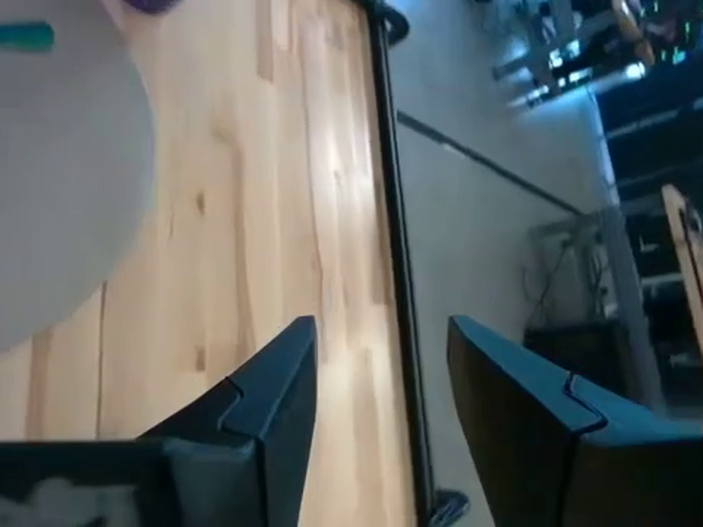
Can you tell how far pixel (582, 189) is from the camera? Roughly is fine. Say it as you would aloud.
four thousand one hundred fifty-two millimetres
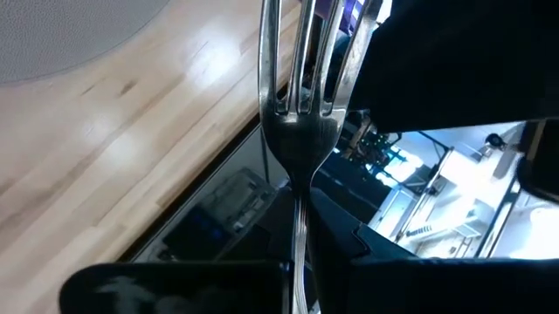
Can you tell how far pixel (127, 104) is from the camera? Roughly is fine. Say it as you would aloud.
three hundred eleven millimetres
